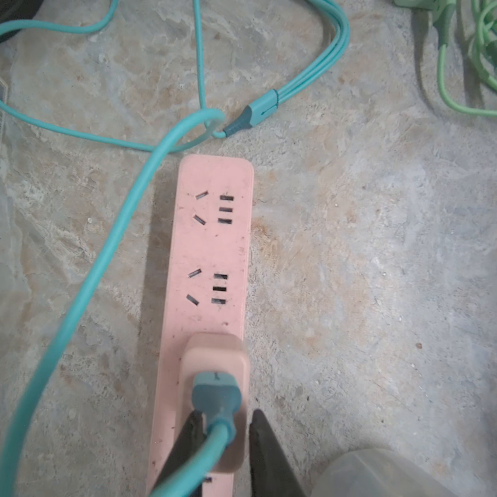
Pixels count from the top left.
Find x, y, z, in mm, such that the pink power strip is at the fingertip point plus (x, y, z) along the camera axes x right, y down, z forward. (-9, -60, 50)
